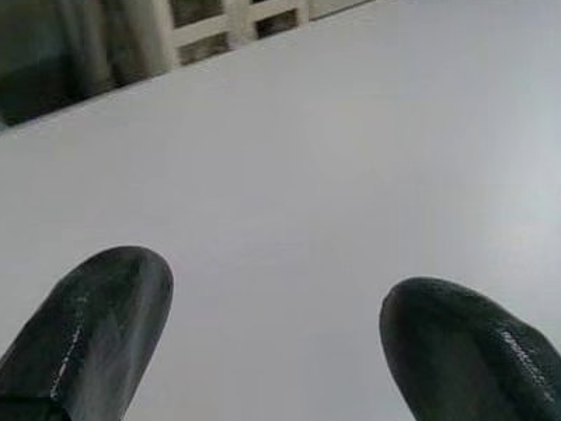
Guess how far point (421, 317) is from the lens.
Approximately 9.3 cm
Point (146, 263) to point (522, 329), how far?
Approximately 5.8 cm
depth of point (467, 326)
Approximately 7.9 cm
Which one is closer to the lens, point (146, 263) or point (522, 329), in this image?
Point (522, 329)
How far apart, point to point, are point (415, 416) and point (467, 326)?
Approximately 2.8 cm
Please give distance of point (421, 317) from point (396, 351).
Approximately 1.3 cm
